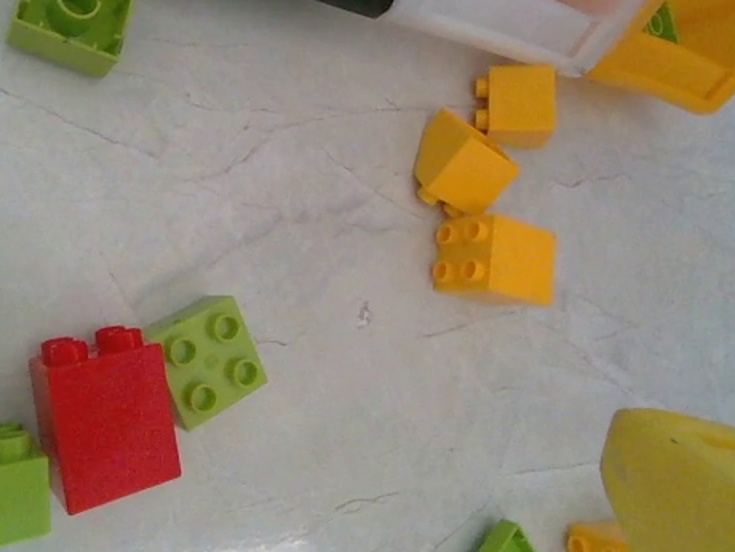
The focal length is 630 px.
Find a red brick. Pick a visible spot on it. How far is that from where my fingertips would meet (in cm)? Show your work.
Where the fingertips would meet: pixel (288, 444), depth ≈ 9.3 cm
Red brick: pixel (106, 416), depth ≈ 16.7 cm
Forward = object depth − fingertip depth = 16.7 − 9.3 = 7.4 cm
Right of the fingertips ≈ -4.8 cm
Down from the fingertips ≈ 2.1 cm
Distance = √(forward² + right² + down²) = √(7.4² + (-4.8)² + 2.1²) = 9.1 cm
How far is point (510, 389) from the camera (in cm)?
29.0
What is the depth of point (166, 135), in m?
0.220
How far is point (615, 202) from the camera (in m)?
0.351
